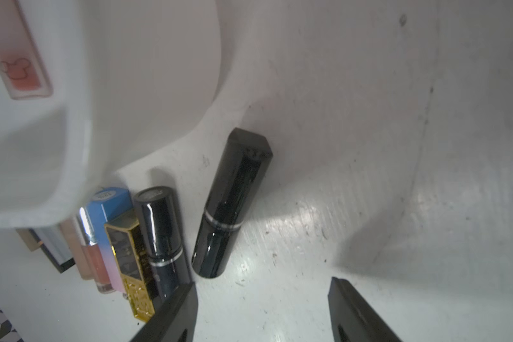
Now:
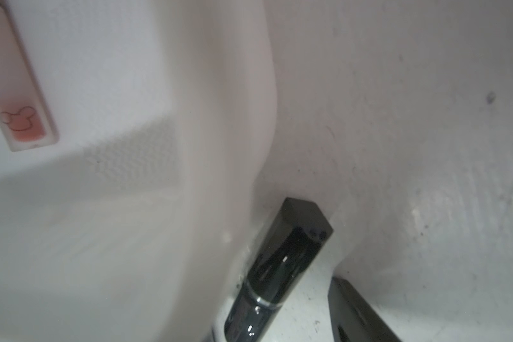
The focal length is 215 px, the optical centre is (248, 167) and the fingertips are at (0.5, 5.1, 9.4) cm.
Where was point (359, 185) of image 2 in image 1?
[300, 116]
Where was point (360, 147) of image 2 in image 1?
[298, 79]
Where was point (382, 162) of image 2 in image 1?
[317, 92]
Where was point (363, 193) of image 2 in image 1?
[304, 123]
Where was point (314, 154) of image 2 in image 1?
[261, 90]
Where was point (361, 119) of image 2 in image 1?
[298, 52]
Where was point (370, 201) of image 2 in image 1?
[310, 131]
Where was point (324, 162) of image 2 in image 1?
[270, 96]
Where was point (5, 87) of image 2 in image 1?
[3, 39]
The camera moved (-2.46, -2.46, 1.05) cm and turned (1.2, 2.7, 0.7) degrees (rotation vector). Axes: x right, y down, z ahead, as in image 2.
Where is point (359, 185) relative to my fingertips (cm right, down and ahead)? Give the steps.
In image 1: (300, 116)
Lens distortion: small
Without the rotation = (300, 116) rotated by (-1.2, -2.7, -0.7) degrees = (289, 121)
Disparity in x = 289 - 359 = -70 px
Pixels from centre = 289 - 248 = 41 px
Depth = (focal length * move right - pixels from centre * move ahead) / disparity = (215 * (-2.46) - 41 * 1.05) / (-70) = (-528.9 - 43.05) / (-70) = -571.95 / (-70) = 8.2 cm
Right of the camera = (x - centre x) * depth / focal length = (359 - 248) * 8.2 / 215 = 4.2 cm
Down from the camera = (y - centre y) * depth / focal length = (185 - 167) * 8.2 / 215 = 0.7 cm
Offset = (right, down, depth) - fingertips = (4.2, 0.7, 8.2) - (0.5, 5.1, 9.4) = (3.7, -4.4, -1.2) cm
Between the fingers? no
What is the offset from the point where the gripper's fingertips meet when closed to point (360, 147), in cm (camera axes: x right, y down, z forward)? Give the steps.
In image 1: (298, 79)
Lens distortion: small
Without the rotation = (298, 79) rotated by (-1.2, -2.7, -0.7) degrees = (286, 84)
Disparity in x = 286 - 360 = -74 px
Pixels from centre = 286 - 248 = 38 px
Depth = (focal length * move right - pixels from centre * move ahead) / disparity = (215 * (-2.46) - 38 * 1.05) / (-74) = (-528.9 - 39.9) / (-74) = -568.8 / (-74) = 7.7 cm
Right of the camera = (x - centre x) * depth / focal length = (360 - 248) * 7.7 / 215 = 4.0 cm
Down from the camera = (y - centre y) * depth / focal length = (147 - 167) * 7.7 / 215 = -0.7 cm
Offset = (right, down, depth) - fingertips = (4.0, -0.7, 7.7) - (0.5, 5.1, 9.4) = (3.5, -5.8, -1.7) cm
Between the fingers? no
